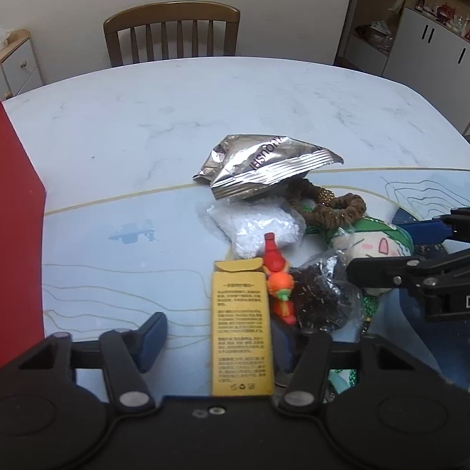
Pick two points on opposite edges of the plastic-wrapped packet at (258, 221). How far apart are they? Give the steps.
Actual span ≈ 5.3 cm
Opposite edges: (225, 233), (292, 209)
Span in pixels = √((292 − 225)² + (233 − 209)²) = 71 px
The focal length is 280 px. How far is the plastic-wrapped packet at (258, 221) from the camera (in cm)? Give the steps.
Depth = focal length × actual span ÷ span in pixels = 280 × 5.3 ÷ 71 = 20.9 cm
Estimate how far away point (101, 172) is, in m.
0.240
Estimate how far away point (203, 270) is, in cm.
19.5
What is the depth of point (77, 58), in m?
0.768
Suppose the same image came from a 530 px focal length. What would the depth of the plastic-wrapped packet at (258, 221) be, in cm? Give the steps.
Depth = focal length × actual span ÷ span in pixels = 530 × 5.3 ÷ 71 = 39.6 cm
